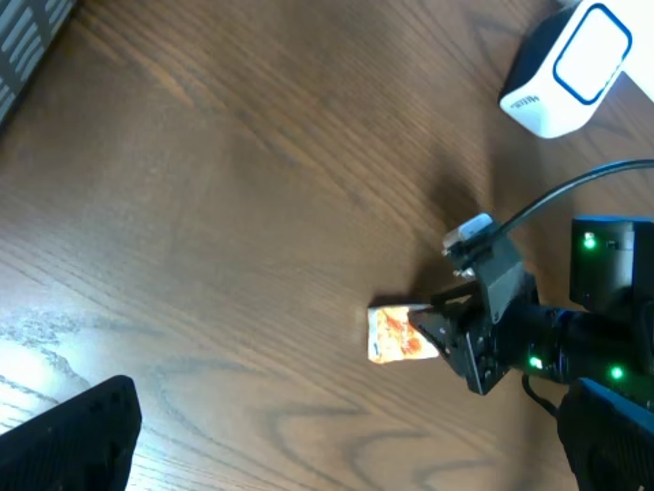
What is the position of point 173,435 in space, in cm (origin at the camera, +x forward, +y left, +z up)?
(39.0, 13.3, -16.6)

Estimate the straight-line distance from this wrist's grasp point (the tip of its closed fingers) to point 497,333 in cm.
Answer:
29.1

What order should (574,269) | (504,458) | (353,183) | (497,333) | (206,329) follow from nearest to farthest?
(574,269), (497,333), (206,329), (353,183), (504,458)

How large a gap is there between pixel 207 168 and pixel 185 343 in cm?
15.3

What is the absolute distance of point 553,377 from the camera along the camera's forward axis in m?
0.32

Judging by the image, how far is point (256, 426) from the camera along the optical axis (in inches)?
16.38

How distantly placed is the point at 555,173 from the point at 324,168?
30.6 centimetres

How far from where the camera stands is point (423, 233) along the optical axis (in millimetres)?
471

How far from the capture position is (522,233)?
0.52 meters

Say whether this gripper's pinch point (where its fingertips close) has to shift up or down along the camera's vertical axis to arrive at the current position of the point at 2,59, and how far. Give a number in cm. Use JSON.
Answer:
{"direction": "up", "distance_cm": 13.0}

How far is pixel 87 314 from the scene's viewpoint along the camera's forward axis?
1.189ft

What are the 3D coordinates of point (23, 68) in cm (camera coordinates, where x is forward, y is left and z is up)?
(27.7, 18.5, 10.8)

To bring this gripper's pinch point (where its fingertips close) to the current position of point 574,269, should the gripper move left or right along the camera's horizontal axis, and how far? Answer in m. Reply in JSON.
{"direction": "right", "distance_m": 0.169}

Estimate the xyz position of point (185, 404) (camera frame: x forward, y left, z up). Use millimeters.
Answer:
(393, 123, -139)

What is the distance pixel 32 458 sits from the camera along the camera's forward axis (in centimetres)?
7.0

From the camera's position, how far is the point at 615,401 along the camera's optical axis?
7.7 centimetres

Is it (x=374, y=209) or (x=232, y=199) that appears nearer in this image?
(x=232, y=199)

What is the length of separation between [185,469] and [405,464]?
22.9 cm

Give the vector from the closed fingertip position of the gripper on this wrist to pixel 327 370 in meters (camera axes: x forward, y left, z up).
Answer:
(0.344, 0.002, -0.090)

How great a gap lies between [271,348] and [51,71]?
28.9 centimetres

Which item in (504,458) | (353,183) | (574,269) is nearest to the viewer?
(574,269)

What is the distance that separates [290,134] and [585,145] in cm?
39.2

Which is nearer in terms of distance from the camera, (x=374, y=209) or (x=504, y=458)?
(x=374, y=209)

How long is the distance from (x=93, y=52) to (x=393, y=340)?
1.184ft

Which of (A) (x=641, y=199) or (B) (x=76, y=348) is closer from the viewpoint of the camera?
(B) (x=76, y=348)

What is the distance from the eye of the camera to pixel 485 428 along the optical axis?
515 millimetres

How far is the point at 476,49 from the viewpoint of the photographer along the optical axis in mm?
486
